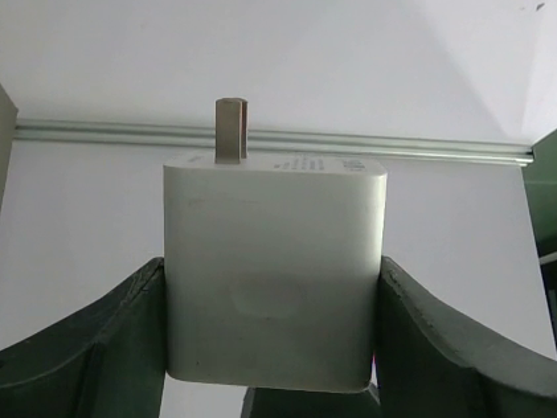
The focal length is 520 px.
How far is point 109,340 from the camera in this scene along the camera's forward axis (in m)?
0.09

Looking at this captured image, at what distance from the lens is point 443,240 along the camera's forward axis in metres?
0.93

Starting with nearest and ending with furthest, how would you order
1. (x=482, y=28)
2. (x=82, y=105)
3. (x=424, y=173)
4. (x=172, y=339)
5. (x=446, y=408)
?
1. (x=446, y=408)
2. (x=172, y=339)
3. (x=482, y=28)
4. (x=82, y=105)
5. (x=424, y=173)

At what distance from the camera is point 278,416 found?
0.20 meters

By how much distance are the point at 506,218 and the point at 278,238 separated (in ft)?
3.07

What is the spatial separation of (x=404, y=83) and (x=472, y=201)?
0.30m

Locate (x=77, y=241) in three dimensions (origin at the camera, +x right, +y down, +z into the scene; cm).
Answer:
(-32.9, 5.3, 83.7)

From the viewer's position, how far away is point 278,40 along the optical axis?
26.77 inches

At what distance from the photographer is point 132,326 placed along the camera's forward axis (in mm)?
101

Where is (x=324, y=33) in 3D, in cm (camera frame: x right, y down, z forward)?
(6.0, -22.8, 66.8)

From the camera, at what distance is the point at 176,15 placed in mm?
632

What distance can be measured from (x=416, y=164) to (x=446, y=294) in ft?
0.79

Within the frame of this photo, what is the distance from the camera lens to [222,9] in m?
0.62

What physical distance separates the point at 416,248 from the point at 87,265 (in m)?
0.56

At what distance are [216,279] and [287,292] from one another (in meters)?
0.02

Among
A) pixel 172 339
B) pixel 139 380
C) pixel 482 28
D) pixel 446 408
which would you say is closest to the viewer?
pixel 446 408

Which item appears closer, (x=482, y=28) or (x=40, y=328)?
(x=482, y=28)

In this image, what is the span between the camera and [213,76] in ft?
2.49

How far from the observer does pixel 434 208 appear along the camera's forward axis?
0.94 m

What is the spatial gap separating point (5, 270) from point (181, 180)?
2.641 feet

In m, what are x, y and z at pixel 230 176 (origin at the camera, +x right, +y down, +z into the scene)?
(-0.011, -0.007, 0.116)

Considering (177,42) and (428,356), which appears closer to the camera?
(428,356)

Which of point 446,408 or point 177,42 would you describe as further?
point 177,42
